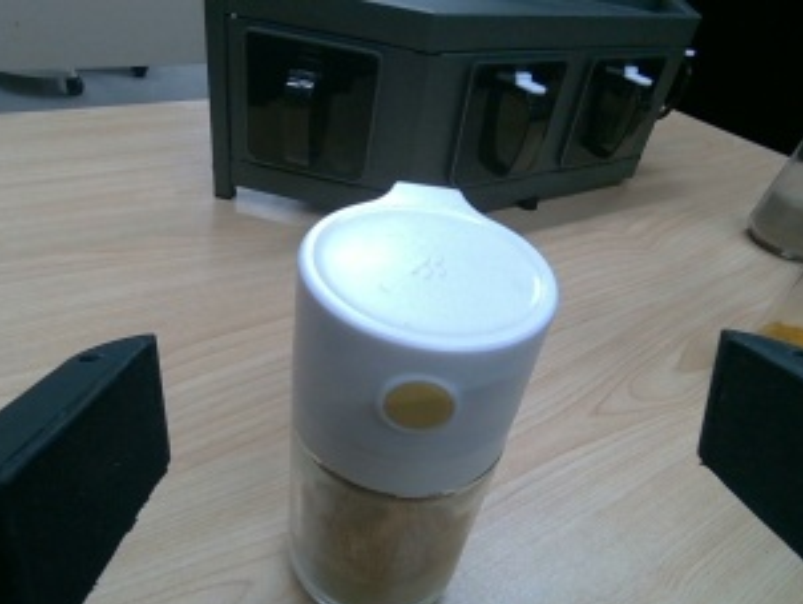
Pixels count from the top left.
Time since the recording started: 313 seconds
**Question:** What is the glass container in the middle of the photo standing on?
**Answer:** It is standing on a wood-grain tabletop.

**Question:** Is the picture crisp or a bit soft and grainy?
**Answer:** A bit soft and grainy

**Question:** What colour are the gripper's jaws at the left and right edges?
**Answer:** Black

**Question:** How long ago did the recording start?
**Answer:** The recording started 313 seconds ago.

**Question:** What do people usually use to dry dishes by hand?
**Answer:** A tea towel

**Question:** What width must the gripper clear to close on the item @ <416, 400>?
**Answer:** 7.0 cm

